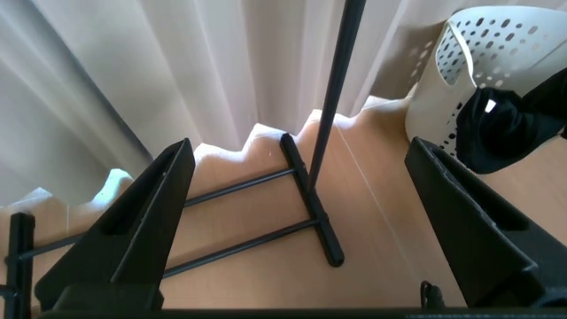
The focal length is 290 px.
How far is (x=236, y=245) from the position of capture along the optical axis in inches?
29.79

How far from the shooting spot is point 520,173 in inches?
34.83

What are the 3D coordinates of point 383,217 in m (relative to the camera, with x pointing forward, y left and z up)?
(0.810, -0.288, -0.163)

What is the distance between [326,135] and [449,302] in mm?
540

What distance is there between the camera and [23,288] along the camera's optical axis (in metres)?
0.70

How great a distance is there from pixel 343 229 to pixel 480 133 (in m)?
0.40

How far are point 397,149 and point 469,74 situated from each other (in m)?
0.37

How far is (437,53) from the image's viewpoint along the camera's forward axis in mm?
699

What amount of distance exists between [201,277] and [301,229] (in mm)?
283

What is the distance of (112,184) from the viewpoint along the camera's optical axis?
0.85 m

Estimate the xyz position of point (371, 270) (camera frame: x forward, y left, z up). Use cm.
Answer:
(74.0, -23.5, -28.5)

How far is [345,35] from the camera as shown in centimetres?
35.7

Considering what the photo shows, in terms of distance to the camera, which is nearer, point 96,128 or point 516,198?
point 96,128

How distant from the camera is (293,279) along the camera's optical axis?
72.8 cm

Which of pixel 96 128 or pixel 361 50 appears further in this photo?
pixel 361 50

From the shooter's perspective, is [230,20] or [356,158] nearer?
[230,20]

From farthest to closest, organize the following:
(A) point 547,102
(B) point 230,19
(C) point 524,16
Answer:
1. (C) point 524,16
2. (A) point 547,102
3. (B) point 230,19

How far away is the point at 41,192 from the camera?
807 mm

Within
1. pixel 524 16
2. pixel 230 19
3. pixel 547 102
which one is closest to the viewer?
pixel 230 19

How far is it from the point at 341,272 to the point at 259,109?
1.631ft

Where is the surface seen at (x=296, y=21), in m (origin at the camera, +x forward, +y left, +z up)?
(0.553, -0.031, 0.262)

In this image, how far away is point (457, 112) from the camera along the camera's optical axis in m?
0.65

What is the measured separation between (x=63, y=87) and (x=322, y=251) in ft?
2.15
